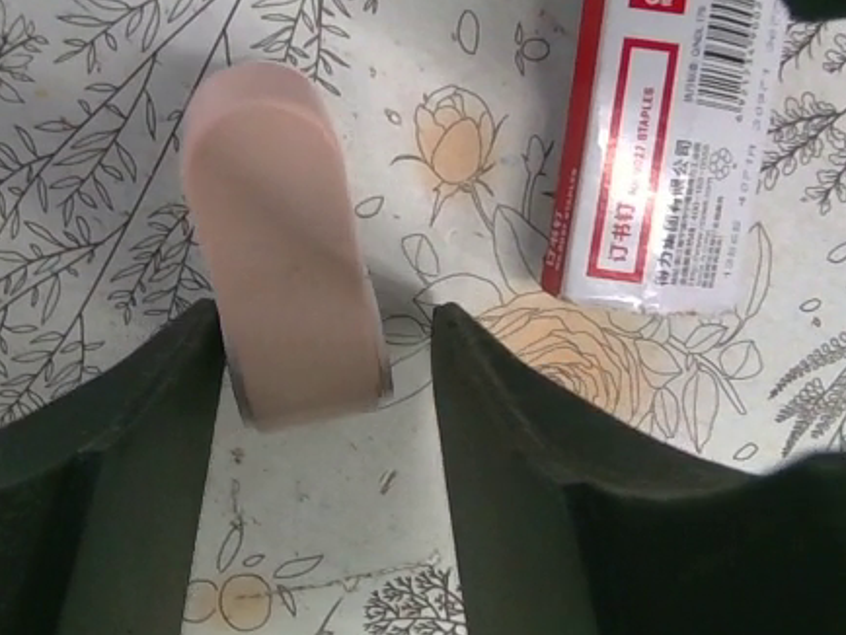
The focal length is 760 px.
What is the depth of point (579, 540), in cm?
5.8
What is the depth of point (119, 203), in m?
0.148
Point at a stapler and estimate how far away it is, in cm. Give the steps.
Pixel: (277, 240)
Edge pixels: (203, 259), (355, 225)
Apparent span = √((355 - 203)² + (259 - 225)²) = 156 px
Actual span ≈ 2.2 cm
Distance = focal length · actual span / apparent span = 760 · 2.2 / 156 = 10.7 cm
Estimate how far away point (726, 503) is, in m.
0.042
